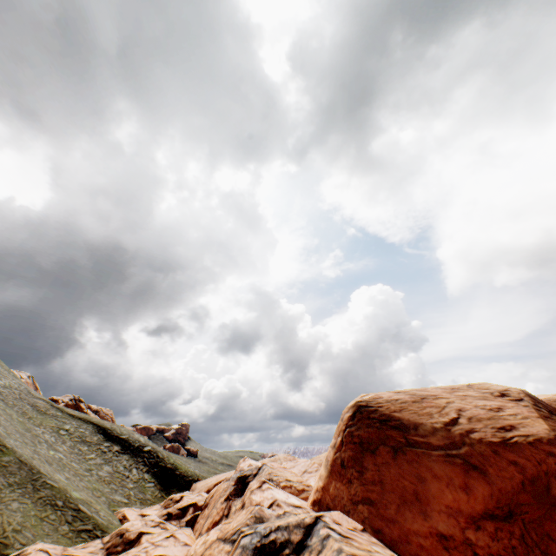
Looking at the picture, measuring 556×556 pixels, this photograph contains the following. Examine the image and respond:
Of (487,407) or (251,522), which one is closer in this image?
(251,522)

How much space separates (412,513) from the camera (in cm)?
948

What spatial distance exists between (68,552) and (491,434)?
23760 millimetres

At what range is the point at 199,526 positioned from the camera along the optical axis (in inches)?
905

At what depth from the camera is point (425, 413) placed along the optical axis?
39.7ft

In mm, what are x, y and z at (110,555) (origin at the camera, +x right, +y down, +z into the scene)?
(-9634, 15991, 16016)

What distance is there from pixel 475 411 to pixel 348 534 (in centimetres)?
722

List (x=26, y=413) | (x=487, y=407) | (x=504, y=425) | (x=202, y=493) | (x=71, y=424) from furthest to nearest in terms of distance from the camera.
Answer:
(x=71, y=424), (x=26, y=413), (x=202, y=493), (x=487, y=407), (x=504, y=425)

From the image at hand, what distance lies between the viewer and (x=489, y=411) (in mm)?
11969

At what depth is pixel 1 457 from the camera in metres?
49.8

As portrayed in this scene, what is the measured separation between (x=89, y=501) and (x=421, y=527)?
30460 millimetres

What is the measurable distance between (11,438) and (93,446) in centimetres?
2424

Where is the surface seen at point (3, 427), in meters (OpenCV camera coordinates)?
(-57.52, 31.35, 58.16)

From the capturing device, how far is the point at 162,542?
15492 mm

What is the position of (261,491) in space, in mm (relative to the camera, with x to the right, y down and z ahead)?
(-800, 10621, 13844)

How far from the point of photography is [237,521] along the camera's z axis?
42.3ft

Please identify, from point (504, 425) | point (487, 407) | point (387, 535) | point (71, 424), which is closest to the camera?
point (387, 535)

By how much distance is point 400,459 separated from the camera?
34.7 ft

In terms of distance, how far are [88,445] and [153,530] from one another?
109 ft

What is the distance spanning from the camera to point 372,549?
29.1ft

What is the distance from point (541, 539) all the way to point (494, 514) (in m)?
1.57

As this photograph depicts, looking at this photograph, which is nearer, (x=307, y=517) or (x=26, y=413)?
(x=307, y=517)

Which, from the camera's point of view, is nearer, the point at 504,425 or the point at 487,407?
the point at 504,425
